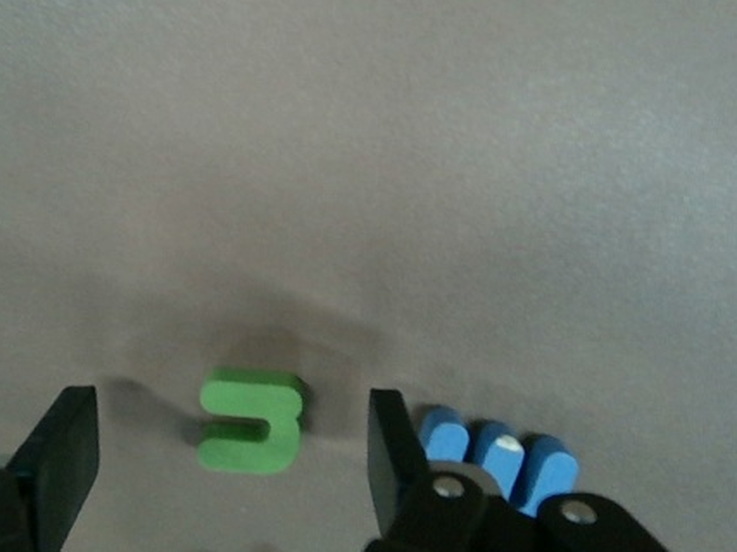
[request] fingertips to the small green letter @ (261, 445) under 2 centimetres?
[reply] Yes
